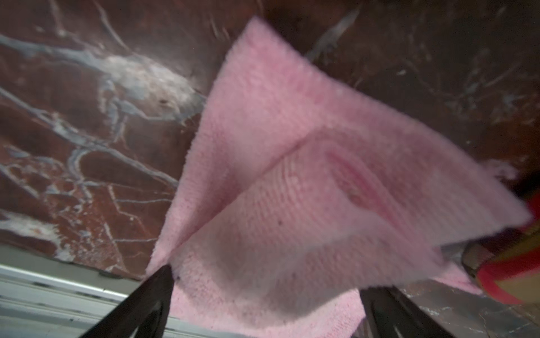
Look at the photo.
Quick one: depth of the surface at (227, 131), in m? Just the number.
0.073
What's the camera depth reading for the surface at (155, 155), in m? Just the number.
0.082
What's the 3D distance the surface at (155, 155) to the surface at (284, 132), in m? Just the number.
0.057
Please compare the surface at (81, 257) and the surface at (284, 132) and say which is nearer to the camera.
surface at (284, 132)
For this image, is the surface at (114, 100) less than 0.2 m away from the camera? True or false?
true
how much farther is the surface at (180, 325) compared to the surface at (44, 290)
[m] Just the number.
0.039
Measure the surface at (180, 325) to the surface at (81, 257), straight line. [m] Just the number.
0.102
